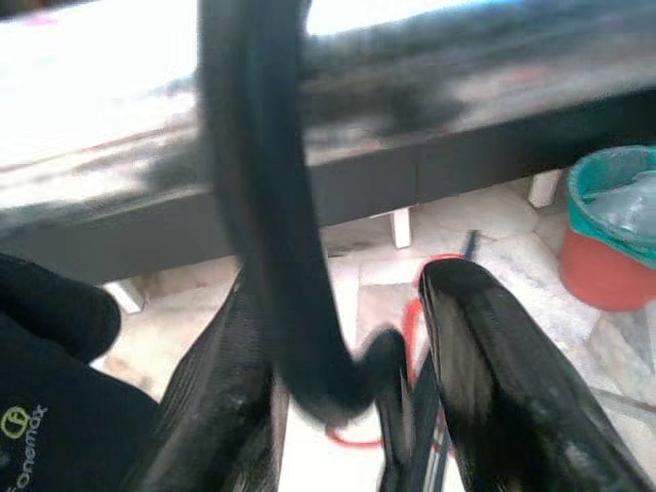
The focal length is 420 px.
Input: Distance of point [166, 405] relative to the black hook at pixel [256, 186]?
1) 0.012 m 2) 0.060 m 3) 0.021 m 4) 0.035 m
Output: 4) 0.035 m
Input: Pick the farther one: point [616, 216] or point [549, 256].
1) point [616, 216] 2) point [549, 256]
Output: 2) point [549, 256]
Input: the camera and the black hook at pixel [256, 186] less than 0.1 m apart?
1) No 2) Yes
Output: 2) Yes
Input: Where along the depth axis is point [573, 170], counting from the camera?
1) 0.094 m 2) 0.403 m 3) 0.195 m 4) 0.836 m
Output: 4) 0.836 m
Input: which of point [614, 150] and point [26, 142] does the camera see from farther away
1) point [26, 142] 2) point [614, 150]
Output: 2) point [614, 150]
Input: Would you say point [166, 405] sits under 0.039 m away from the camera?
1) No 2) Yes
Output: 1) No
